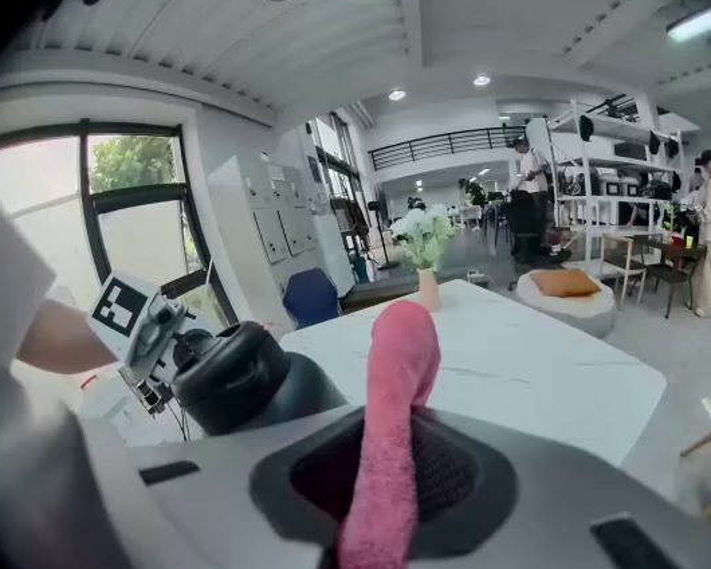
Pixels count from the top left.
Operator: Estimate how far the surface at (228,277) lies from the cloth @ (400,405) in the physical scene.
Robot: 209.1 centimetres.
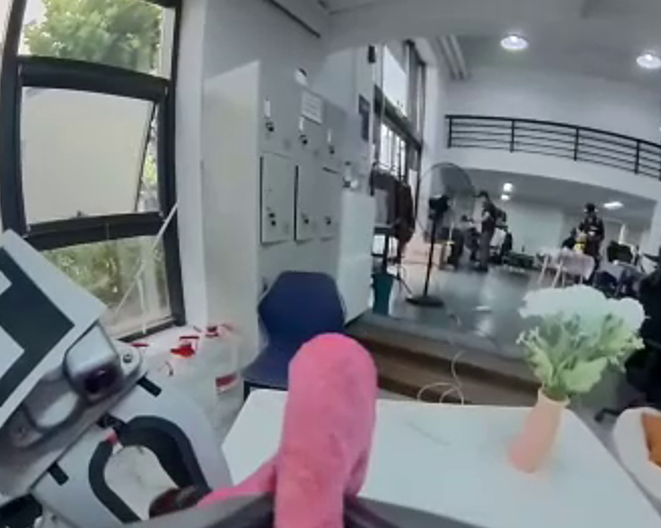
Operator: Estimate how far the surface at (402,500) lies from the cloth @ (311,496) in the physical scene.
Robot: 35.1 centimetres.
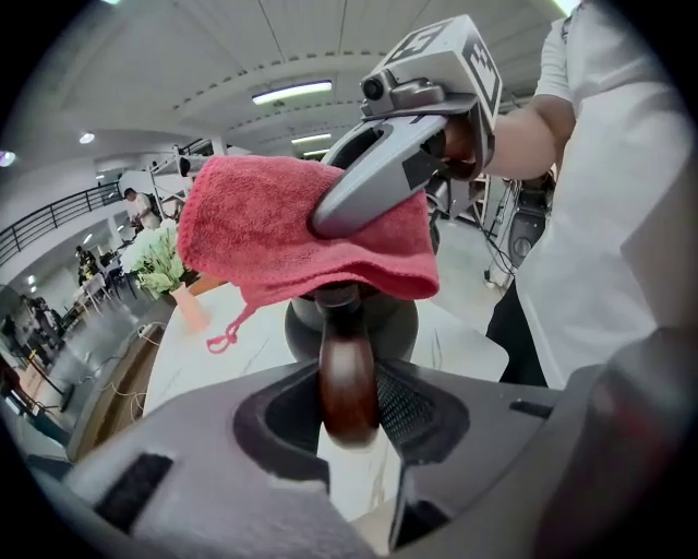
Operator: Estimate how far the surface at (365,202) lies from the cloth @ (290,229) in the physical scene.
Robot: 5.3 centimetres.
